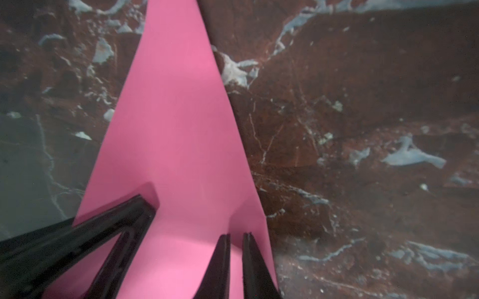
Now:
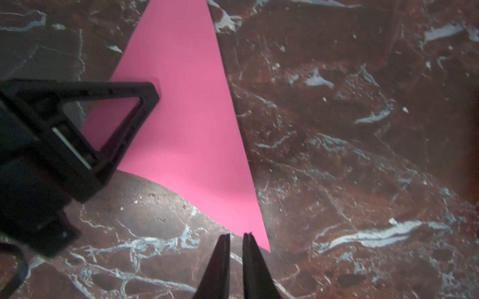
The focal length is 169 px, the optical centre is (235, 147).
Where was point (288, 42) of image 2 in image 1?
[350, 93]
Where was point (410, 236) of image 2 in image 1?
out of view
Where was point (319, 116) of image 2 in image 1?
[412, 216]
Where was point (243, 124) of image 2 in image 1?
[274, 228]
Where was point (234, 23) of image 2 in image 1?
[245, 73]
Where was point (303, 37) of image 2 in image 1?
[381, 81]
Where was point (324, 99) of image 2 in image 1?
[423, 186]
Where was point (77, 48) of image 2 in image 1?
[39, 139]
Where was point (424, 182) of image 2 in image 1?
out of view
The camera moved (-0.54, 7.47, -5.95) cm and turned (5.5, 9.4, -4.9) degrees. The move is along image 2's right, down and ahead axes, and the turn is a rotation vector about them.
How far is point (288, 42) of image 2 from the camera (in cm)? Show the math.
Same point in image 1: (350, 93)
Lens distortion: small, but non-square pixels can throw off triangulation
Depth ≈ 14.8 cm
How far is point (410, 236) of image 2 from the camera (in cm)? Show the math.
Same point in image 1: out of view, so can't triangulate
Depth ≈ 16.8 cm
